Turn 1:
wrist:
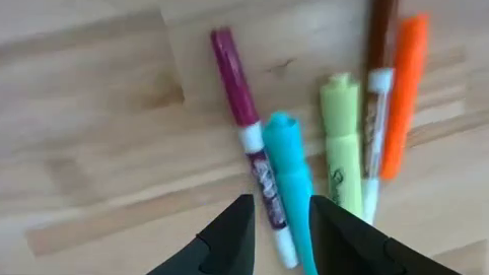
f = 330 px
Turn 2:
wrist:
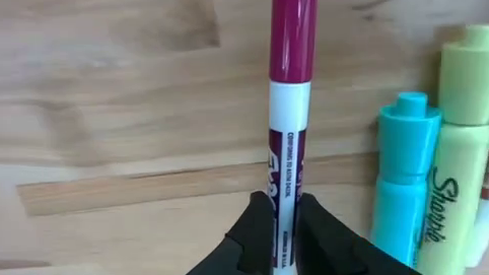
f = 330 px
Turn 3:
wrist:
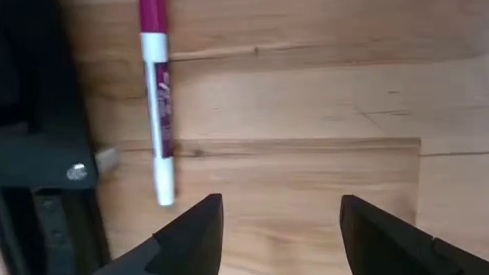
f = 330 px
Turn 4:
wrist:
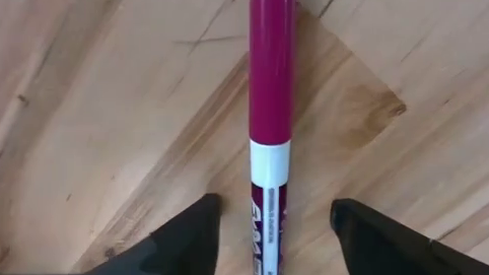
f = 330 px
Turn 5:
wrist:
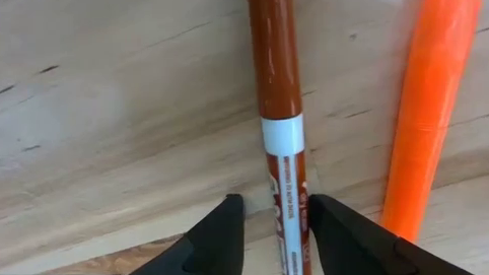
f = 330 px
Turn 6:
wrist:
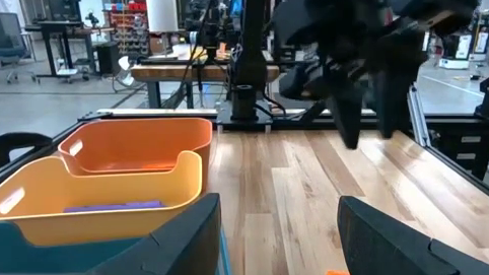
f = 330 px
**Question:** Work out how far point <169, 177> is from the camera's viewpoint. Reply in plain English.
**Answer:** The picture puts point <169, 177> at a depth of 42.3 cm.

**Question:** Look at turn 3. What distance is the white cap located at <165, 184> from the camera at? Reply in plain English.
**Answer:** Along the camera's viewing axis, the white cap located at <165, 184> is 18.0 cm out.

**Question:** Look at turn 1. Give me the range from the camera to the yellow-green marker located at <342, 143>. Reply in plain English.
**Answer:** The z-distance from the camera to the yellow-green marker located at <342, 143> is 17.4 cm.

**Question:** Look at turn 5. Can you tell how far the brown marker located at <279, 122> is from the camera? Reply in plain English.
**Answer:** The distance from the camera to the brown marker located at <279, 122> is 8.1 cm.

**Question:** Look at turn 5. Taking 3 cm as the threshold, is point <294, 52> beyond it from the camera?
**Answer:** Yes

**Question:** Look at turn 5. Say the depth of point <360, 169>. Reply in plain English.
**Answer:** The estimated depth of point <360, 169> from the camera is 9.5 cm.

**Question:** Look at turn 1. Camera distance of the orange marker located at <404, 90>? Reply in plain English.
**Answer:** Seen from the camera, the orange marker located at <404, 90> lies at a depth of 17.5 cm.

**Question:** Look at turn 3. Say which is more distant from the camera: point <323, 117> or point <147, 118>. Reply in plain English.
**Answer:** From the camera's viewpoint, the farther of point <323, 117> and point <147, 118> is point <147, 118>.

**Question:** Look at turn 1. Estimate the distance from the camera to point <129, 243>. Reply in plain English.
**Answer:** Point <129, 243> lies at roughly 18.4 cm from the camera.

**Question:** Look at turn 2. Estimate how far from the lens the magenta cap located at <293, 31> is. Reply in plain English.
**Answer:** In camera coordinates, the magenta cap located at <293, 31> has a depth of 8.3 cm.

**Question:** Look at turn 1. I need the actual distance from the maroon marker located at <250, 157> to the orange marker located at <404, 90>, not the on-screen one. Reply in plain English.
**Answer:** The straight-line distance between the maroon marker located at <250, 157> and the orange marker located at <404, 90> is 9.1 cm.

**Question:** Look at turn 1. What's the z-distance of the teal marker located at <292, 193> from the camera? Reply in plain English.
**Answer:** The teal marker located at <292, 193> has a depth from the camera of 17.9 cm.

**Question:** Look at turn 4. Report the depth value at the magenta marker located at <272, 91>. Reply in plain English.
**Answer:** The magenta marker located at <272, 91> sits 6.5 cm from the camera.

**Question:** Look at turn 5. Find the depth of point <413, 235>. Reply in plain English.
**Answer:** Relative to the camera, point <413, 235> sits at a depth of 9.7 cm.

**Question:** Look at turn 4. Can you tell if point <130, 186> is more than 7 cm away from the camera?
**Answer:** Yes

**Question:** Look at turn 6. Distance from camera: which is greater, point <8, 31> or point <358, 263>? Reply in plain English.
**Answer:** Between point <8, 31> and point <358, 263>, the one lying at greater depth is point <8, 31>.

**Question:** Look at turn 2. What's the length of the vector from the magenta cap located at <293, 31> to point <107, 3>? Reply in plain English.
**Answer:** In the real scene, the magenta cap located at <293, 31> and point <107, 3> are separated by 6.6 cm, point to point.

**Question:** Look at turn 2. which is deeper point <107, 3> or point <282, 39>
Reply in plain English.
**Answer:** Comparing point <282, 39> and point <107, 3>, the more distant object is point <107, 3>.

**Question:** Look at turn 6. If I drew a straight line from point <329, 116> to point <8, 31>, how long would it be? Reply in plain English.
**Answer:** The distance of point <329, 116> from point <8, 31> is about 447.7 cm.

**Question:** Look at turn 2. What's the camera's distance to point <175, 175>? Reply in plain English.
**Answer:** Judging by eye, point <175, 175> is 13.4 cm from the camera.

